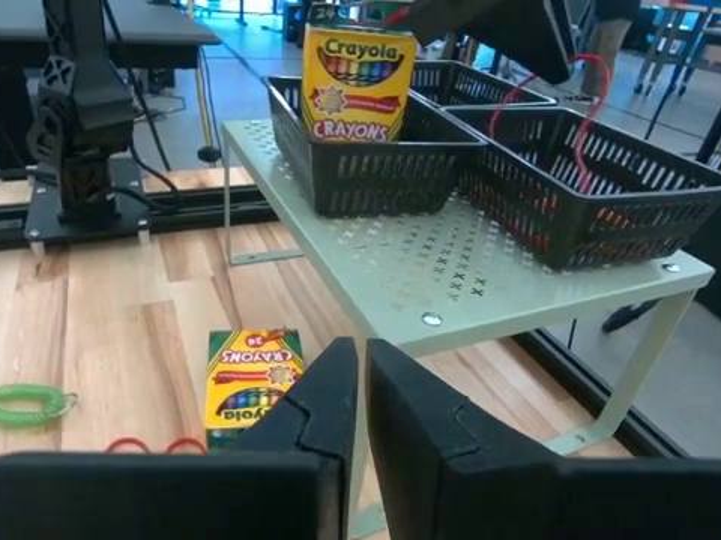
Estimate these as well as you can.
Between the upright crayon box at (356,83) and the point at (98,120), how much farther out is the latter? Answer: Depth difference is 11.6 centimeters.
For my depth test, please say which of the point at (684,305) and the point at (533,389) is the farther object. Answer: Looks like the point at (533,389).
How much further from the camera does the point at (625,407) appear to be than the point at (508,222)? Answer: Around 7.1 centimeters, I think.
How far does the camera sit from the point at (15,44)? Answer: The point at (15,44) sits about 75.6 centimeters away.
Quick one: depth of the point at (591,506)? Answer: It's about 3.5 centimeters away.
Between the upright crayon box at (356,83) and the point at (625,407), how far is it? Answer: ~30.8 centimeters
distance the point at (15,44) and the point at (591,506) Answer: Close to 100.7 centimeters.
